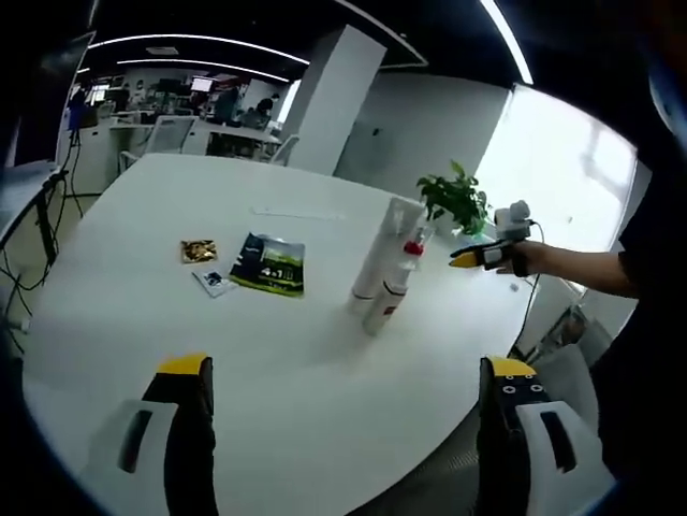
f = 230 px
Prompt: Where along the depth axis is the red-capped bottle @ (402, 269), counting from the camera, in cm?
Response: 28.0

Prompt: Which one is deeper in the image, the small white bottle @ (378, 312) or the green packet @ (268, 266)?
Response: green packet

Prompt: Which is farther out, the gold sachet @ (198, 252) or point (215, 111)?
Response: point (215, 111)

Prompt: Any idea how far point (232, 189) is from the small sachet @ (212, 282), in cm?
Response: 41.0

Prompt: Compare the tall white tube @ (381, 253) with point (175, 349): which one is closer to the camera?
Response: point (175, 349)

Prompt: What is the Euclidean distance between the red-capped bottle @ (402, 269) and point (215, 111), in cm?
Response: 460.3

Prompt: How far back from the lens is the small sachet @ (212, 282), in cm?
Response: 28.4

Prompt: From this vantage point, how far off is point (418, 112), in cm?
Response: 270.2

